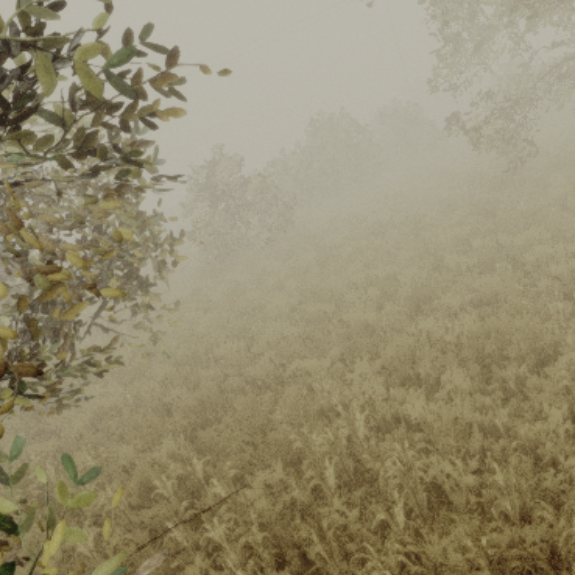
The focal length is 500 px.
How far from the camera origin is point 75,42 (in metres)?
2.46

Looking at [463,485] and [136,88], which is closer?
[136,88]

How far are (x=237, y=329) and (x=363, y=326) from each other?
10.5 ft

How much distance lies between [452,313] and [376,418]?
282 centimetres

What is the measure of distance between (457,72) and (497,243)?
7798 mm

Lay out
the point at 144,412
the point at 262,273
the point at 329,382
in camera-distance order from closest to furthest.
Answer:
the point at 329,382
the point at 144,412
the point at 262,273

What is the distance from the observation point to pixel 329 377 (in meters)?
7.12

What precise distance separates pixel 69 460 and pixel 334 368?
537 cm

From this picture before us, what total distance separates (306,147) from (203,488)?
2111 cm

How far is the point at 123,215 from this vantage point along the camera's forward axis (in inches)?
102

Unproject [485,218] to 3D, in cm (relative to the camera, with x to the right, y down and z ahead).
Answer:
(429, -142, 1093)

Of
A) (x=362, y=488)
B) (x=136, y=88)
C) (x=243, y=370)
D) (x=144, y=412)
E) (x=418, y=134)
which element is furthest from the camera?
(x=418, y=134)

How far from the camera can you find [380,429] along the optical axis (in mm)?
5727

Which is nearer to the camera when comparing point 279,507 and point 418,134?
point 279,507

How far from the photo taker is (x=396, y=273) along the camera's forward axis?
34.3 feet

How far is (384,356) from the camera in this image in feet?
20.9

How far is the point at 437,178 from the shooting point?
17.3m

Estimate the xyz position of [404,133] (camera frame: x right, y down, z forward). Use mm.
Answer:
(5826, -7430, 25733)

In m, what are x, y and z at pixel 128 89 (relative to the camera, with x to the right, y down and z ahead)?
(-0.68, -0.83, 2.31)

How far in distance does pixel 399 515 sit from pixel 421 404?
5.17 ft

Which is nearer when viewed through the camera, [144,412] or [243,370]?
[144,412]

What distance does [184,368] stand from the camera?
9.52 meters

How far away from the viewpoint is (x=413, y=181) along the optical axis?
1908cm
